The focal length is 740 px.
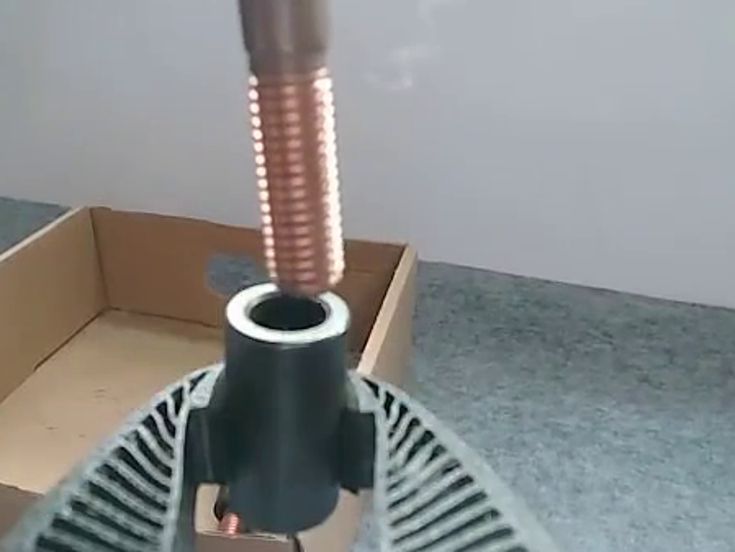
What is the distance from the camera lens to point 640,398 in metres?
0.376

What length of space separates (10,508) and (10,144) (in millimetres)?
378

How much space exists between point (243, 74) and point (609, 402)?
284mm

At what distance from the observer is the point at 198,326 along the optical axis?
42.0cm

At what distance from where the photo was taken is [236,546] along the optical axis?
219 mm

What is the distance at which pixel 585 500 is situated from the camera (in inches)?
12.43

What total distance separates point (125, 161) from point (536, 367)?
31.1cm

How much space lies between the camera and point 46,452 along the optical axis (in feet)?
1.084

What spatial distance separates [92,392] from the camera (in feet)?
1.200

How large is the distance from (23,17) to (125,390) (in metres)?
0.275

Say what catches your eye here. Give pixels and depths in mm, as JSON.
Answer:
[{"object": "sleeve", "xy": [280, 439], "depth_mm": 107}]

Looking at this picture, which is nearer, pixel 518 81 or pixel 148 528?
pixel 148 528

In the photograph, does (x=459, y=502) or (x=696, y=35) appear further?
(x=696, y=35)

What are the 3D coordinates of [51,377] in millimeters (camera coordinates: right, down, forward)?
(-158, 51, 373)

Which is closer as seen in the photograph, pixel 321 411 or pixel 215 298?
pixel 321 411

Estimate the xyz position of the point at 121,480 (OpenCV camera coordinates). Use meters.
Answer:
(-0.031, 0.026, 0.095)

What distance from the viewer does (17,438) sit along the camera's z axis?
334mm

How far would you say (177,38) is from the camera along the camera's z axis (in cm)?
45.8
